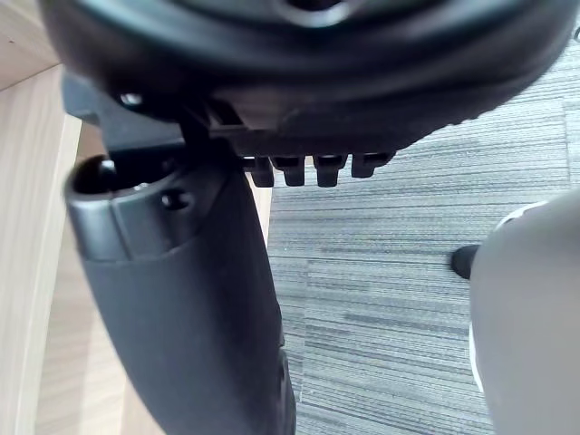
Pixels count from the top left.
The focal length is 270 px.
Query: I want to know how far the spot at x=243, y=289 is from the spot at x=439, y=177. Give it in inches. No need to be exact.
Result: Approximately 24 inches.
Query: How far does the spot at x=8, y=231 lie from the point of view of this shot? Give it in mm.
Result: The spot at x=8, y=231 sits about 293 millimetres away.
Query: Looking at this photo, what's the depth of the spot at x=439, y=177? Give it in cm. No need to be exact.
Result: 57 centimetres.
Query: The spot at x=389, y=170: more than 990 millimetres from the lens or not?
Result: No.
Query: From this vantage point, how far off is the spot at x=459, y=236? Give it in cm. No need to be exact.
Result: Looks like 53 centimetres.
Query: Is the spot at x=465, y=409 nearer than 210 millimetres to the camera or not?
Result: No.
